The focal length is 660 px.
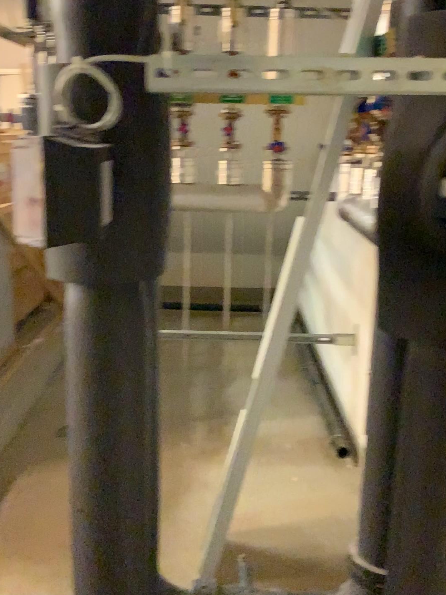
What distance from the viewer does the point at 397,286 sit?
3.73ft

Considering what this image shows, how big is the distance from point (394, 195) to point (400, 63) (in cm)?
21

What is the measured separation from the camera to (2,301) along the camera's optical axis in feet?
15.0

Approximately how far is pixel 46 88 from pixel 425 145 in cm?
60

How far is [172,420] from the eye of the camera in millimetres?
3591

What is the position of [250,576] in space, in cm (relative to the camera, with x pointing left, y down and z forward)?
(-9, 97, 231)

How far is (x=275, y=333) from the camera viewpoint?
2.10 metres

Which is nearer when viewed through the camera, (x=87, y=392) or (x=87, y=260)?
(x=87, y=260)

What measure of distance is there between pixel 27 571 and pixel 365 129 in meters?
1.88

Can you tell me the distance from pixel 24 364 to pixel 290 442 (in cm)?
170

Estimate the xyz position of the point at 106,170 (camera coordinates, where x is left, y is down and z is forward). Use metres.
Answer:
(0.16, -0.18, 0.92)

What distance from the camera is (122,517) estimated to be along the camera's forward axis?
127cm

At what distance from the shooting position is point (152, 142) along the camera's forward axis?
3.57ft

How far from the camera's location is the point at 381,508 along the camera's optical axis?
1.54 metres

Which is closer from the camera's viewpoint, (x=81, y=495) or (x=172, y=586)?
(x=81, y=495)

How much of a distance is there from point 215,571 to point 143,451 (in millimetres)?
1197

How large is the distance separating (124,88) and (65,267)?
29 cm

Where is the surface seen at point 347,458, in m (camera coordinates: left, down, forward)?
(-0.61, 0.79, 3.26)

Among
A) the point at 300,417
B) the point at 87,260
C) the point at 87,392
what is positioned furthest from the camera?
the point at 300,417

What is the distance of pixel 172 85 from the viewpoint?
956 millimetres

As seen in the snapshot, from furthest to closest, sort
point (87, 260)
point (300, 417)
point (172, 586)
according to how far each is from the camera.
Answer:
point (300, 417), point (172, 586), point (87, 260)

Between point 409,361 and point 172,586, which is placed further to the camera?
point 172,586

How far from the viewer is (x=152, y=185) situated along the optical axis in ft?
3.62
